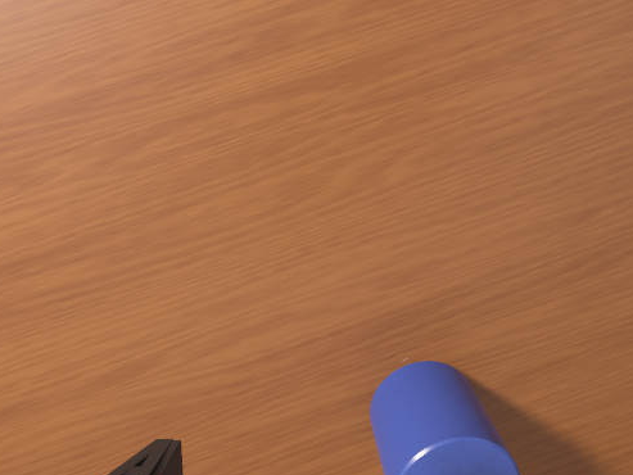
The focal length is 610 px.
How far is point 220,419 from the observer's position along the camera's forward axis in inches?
10.32

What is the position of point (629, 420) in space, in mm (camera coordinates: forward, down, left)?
(278, 85, -145)

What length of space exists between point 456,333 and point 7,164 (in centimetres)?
18.5

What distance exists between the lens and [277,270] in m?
0.244

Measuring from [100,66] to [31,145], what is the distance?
0.038m

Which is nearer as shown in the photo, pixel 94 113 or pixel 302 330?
pixel 94 113

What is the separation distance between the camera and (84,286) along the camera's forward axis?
0.788 ft

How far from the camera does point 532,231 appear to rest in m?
0.246

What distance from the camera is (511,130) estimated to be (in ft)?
0.763

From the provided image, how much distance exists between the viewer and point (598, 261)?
25.2 centimetres

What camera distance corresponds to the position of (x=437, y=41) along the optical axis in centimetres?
22.0

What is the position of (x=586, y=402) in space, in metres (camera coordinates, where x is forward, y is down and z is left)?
(0.273, 0.075, -0.122)

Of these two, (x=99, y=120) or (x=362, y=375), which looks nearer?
(x=99, y=120)

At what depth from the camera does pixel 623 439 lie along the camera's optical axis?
281 millimetres

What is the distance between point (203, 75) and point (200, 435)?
5.85 inches
